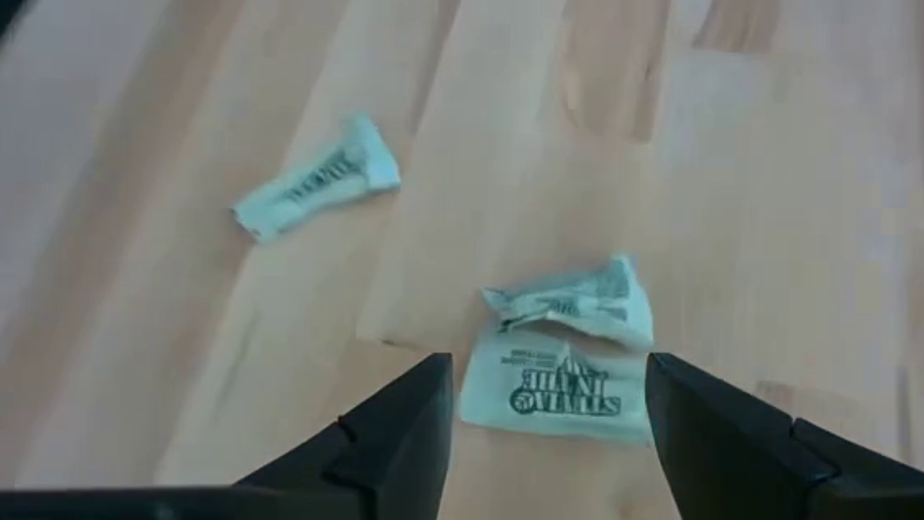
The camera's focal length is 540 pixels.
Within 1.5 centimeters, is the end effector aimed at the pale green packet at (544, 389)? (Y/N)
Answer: N
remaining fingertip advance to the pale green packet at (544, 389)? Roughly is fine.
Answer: Around 0.05 meters to go.
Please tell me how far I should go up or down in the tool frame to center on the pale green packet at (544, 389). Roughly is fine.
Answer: Go 0.03 meters down.
